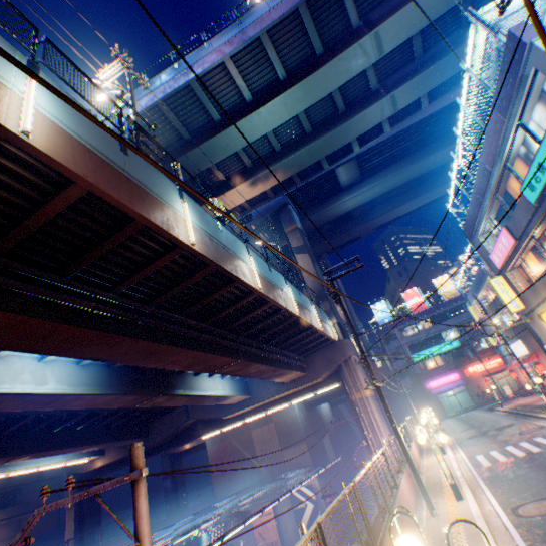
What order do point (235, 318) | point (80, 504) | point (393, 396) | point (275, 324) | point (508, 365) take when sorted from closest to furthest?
point (235, 318)
point (275, 324)
point (80, 504)
point (508, 365)
point (393, 396)

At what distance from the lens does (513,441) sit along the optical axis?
710 inches

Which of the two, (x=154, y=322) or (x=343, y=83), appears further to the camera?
(x=343, y=83)

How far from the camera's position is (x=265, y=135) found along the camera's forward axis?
25819 millimetres

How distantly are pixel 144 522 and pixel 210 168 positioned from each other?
83.5ft

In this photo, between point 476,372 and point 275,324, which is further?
point 476,372

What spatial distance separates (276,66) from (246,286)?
16190mm

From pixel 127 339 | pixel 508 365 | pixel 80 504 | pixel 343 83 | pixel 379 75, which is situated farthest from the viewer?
pixel 508 365

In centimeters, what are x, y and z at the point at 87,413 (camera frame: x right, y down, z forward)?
(-1370, 1030, 2432)

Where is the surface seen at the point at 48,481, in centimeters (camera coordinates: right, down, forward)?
(-2822, 2610, 4173)

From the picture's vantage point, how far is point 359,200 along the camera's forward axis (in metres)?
36.8

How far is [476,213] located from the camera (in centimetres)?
2029

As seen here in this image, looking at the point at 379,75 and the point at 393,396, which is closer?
the point at 379,75

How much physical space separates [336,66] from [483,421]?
108 ft

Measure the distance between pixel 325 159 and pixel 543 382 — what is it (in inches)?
1085

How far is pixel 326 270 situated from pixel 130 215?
355 inches

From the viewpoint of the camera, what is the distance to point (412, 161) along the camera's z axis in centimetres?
3437

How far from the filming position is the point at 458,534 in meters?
8.64

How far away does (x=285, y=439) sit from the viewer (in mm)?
36110

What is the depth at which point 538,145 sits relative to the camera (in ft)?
39.1

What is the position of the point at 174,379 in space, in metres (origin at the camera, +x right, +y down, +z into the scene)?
(-6.21, 6.67, 20.51)

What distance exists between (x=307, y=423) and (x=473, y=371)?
96.5 feet

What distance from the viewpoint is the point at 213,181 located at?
28.4 m
